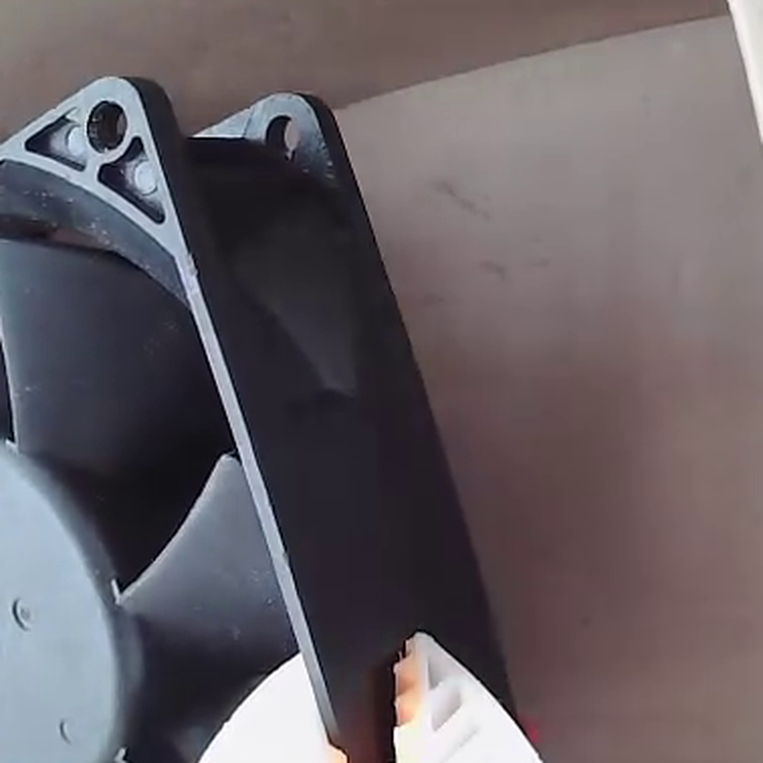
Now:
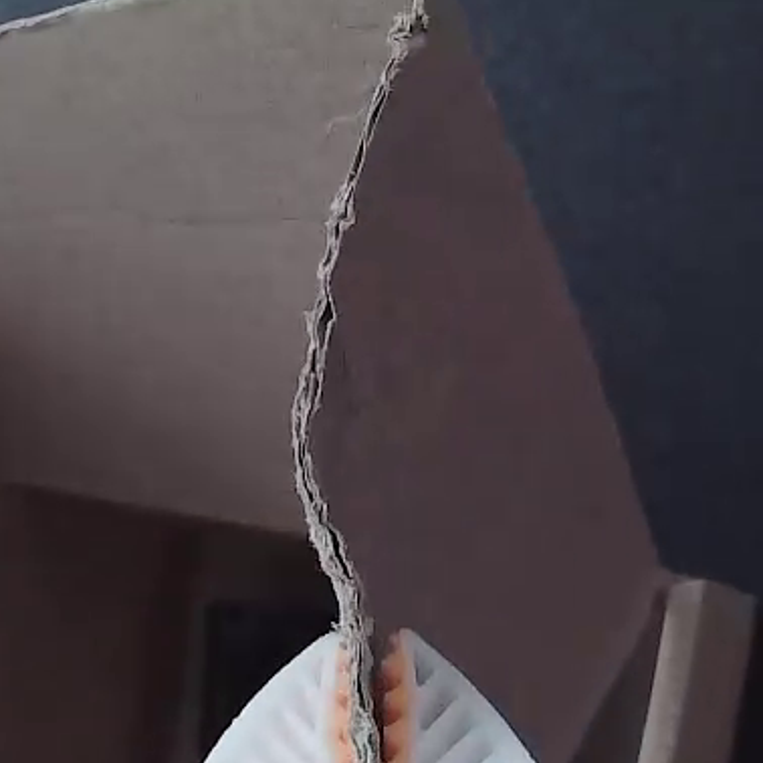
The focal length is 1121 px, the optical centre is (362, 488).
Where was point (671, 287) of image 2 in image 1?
out of view
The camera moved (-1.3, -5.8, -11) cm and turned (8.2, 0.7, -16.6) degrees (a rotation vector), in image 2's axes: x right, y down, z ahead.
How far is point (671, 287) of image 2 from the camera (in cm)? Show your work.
Match in image 1: out of view, so can't triangulate
Depth by eye ~ 28.1 cm
